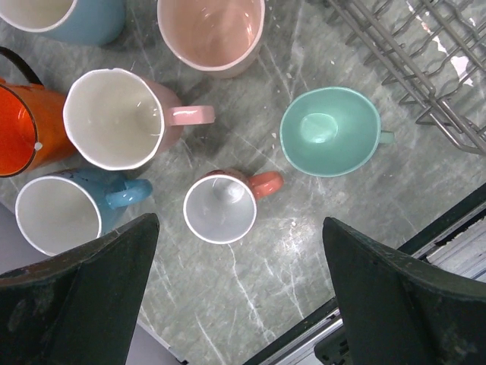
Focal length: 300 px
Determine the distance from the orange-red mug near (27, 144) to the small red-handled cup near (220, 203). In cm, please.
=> distance from the orange-red mug near (27, 144) to the small red-handled cup near (220, 203) is roughly 23.6 cm
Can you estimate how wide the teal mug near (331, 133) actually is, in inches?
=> The teal mug near (331, 133) is approximately 3.7 in in width.
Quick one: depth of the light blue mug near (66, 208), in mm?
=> Seen from the camera, the light blue mug near (66, 208) lies at a depth of 328 mm.
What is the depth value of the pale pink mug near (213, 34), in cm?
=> Seen from the camera, the pale pink mug near (213, 34) lies at a depth of 32.2 cm.
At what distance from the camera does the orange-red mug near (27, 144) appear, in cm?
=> In this image, the depth of the orange-red mug near (27, 144) is roughly 34.4 cm.
